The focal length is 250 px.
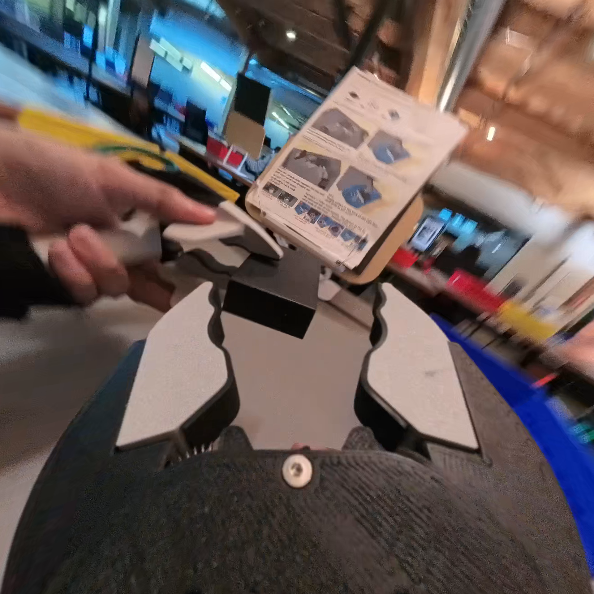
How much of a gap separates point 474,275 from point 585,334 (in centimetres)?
93.9

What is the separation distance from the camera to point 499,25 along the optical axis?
2.965 meters

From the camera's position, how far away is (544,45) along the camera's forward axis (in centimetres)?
277.9

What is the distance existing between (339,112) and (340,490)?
2.322 ft

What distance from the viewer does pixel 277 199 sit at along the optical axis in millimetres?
542

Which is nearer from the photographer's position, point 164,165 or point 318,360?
point 318,360

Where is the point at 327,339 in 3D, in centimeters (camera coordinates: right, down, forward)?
(5.2, 7.4, 43.3)

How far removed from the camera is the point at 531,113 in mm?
3915

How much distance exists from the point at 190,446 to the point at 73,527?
0.023 meters

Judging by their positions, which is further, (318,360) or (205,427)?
(318,360)

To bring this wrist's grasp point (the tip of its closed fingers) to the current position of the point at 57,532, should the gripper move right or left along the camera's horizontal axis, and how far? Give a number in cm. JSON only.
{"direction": "left", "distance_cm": 4.4}

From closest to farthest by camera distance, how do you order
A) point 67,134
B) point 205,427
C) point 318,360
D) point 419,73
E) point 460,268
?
point 205,427 → point 318,360 → point 67,134 → point 460,268 → point 419,73

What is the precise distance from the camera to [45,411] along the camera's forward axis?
0.554 feet

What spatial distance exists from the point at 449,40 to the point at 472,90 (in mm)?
1845

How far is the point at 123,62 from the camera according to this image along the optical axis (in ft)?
13.902

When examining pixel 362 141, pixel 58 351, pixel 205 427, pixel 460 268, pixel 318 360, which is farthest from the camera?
pixel 460 268

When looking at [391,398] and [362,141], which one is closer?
[391,398]

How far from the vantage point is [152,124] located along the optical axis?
3239 mm

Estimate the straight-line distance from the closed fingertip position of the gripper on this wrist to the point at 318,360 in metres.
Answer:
0.246

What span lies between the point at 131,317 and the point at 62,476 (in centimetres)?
25.3

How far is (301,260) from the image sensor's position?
19.7 cm

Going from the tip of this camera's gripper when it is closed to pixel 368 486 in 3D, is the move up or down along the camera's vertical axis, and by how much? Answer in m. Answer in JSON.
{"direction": "down", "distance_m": 0.044}

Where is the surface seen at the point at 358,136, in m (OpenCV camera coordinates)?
(0.137, -0.359, 0.558)

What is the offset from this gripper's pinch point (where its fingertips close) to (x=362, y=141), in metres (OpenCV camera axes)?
(0.145, -0.338, 0.409)

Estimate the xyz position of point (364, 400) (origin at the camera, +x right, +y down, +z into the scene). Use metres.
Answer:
(0.020, 0.030, 0.073)

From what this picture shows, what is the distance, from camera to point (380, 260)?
1.642 ft

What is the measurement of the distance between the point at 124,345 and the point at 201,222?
161 millimetres
